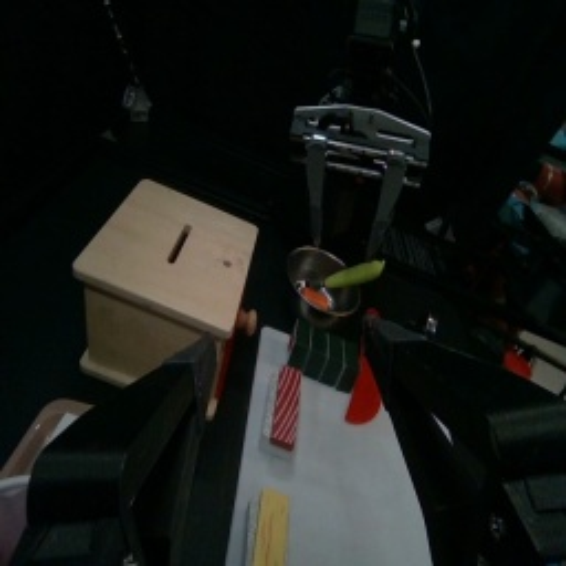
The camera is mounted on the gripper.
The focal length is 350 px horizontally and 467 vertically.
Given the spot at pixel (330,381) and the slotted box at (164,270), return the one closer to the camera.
the slotted box at (164,270)
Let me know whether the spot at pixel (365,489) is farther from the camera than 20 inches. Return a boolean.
false
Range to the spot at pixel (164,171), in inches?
roughly 27.8 inches
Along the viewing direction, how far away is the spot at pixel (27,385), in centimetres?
roughly 35.2 centimetres
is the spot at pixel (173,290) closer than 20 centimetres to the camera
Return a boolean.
false
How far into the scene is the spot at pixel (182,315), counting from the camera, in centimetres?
roughly 32.5 centimetres
